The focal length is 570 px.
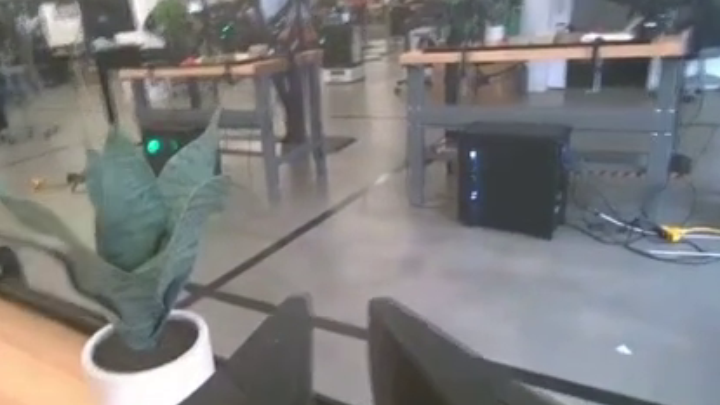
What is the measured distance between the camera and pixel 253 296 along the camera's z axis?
2.46 metres

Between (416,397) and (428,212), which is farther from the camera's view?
(428,212)

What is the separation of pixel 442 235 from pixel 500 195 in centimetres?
36.5

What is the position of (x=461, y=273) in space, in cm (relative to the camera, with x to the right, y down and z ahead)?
(44.4, 32.3, 258.3)

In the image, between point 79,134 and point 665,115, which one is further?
point 79,134

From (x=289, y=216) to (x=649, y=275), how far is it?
1863 mm

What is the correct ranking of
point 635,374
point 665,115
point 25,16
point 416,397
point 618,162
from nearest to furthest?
point 416,397, point 635,374, point 665,115, point 618,162, point 25,16

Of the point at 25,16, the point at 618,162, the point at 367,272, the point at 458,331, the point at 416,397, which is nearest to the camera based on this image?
the point at 416,397

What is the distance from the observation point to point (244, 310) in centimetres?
233.4

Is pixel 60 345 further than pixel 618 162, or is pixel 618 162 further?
pixel 618 162

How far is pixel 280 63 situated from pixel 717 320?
8.809 ft

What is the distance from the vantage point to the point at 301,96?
3.85 m

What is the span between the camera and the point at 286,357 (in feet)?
0.25

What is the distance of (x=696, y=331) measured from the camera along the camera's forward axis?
2.08 m

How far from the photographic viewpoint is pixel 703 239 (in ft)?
9.17

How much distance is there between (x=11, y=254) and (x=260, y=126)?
2.99 meters

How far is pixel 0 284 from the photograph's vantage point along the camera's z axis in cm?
64.1

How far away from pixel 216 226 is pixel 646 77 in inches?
98.09

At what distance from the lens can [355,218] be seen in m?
3.32

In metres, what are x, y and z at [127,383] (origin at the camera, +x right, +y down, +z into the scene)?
(-0.158, 0.123, 0.359)

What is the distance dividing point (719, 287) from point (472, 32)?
1.96m

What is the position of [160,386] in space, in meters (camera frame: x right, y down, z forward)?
(-0.138, 0.127, 0.367)

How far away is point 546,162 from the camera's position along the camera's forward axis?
9.515ft
